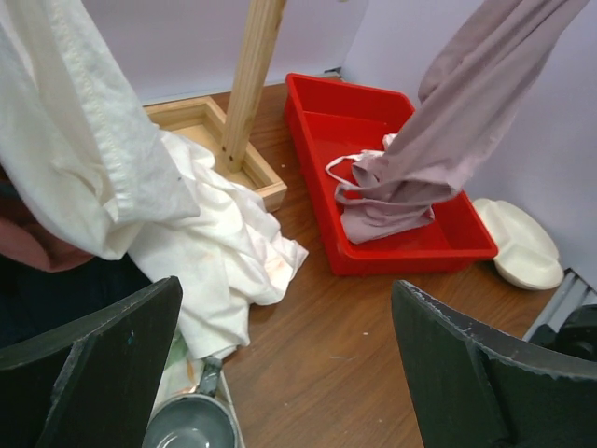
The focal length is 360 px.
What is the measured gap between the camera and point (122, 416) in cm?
10.0

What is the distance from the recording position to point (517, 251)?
0.690 meters

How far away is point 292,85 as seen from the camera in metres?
0.692

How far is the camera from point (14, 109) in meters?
0.204

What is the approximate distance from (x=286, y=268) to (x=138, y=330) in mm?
409

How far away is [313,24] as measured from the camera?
814 millimetres

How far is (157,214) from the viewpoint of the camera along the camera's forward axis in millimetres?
260

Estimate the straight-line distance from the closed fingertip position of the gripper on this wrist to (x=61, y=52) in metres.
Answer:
0.155

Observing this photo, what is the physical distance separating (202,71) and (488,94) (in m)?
0.535

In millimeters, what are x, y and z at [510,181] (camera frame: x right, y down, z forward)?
(443, -98, 775)

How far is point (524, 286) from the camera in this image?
63.9 cm

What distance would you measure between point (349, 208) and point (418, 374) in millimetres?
495

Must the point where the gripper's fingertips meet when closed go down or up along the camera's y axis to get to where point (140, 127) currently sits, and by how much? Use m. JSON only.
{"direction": "up", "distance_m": 0.087}

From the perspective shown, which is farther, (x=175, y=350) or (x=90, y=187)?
(x=175, y=350)

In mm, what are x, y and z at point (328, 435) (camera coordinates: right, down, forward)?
(28, 240, 415)

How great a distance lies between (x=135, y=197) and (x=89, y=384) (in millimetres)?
173

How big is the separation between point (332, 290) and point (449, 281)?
225 millimetres

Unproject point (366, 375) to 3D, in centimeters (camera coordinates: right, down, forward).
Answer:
(8.0, 19.4, 47.3)

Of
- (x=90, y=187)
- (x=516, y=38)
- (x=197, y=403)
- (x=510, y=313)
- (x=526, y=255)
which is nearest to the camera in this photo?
(x=90, y=187)

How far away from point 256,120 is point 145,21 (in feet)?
0.805

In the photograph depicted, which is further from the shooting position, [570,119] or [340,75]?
[340,75]

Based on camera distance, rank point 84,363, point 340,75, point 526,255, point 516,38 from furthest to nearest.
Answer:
point 340,75 → point 526,255 → point 516,38 → point 84,363

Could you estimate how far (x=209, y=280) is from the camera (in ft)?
1.367

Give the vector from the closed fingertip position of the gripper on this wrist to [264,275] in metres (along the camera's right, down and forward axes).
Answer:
(-0.042, 0.036, 0.306)

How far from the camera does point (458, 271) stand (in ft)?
2.107

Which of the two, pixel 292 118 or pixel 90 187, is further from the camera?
pixel 292 118

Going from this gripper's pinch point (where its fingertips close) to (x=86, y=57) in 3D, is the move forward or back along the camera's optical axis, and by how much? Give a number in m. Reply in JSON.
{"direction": "forward", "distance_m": 0.036}
